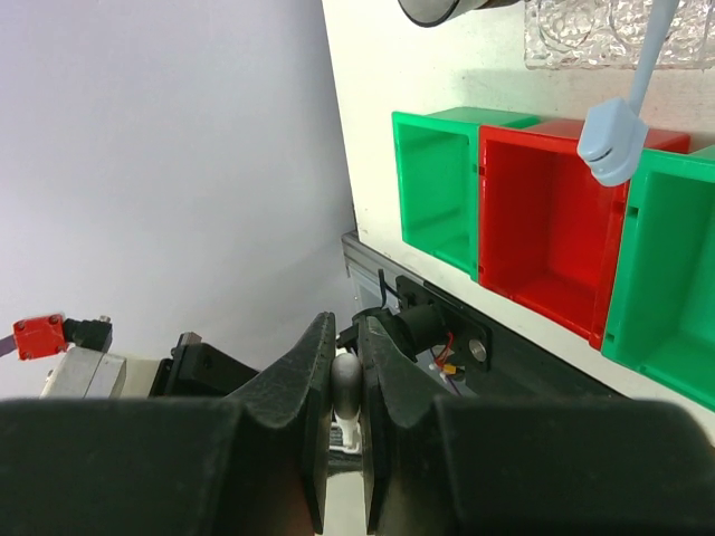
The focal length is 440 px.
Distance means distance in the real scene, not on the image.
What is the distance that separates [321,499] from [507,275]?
0.35 m

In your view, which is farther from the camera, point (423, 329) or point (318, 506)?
point (423, 329)

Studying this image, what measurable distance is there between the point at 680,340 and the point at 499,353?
9.05 inches

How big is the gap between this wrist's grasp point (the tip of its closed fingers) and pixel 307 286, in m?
0.70

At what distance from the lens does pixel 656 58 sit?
0.640 ft

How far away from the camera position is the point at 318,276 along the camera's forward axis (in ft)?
2.79

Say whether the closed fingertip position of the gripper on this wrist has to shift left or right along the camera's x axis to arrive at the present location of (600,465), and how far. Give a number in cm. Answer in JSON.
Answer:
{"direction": "right", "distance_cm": 2.0}

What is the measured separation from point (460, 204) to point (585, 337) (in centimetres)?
20.6

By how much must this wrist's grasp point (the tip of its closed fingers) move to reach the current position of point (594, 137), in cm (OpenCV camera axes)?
(9.6, -6.9, 2.0)

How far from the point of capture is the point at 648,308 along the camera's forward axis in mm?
286

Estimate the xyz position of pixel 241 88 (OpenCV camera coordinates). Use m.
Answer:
(-0.174, -0.274, 0.675)

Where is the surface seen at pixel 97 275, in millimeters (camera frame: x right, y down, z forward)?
(-390, 13, 661)

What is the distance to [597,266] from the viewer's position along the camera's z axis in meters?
0.37

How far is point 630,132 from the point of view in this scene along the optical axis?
16.9 cm

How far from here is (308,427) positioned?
5.9 centimetres

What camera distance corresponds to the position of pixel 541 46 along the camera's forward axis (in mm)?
259

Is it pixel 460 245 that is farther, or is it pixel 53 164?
pixel 53 164

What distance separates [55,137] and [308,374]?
660 mm

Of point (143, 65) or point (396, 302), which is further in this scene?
point (396, 302)

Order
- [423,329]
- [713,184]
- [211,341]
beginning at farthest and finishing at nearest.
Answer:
[211,341] → [423,329] → [713,184]

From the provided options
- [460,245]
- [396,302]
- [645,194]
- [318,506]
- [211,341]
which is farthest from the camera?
[211,341]

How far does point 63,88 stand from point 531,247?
609 millimetres

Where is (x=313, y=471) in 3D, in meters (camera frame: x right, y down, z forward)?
(-0.006, 0.029, 0.062)

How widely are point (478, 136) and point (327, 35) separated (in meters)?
0.48

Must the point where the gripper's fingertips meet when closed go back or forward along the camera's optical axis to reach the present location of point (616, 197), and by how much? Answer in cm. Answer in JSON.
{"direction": "forward", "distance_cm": 10.5}

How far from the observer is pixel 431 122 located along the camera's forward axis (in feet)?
1.24

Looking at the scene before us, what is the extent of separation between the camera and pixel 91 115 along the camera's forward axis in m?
0.59
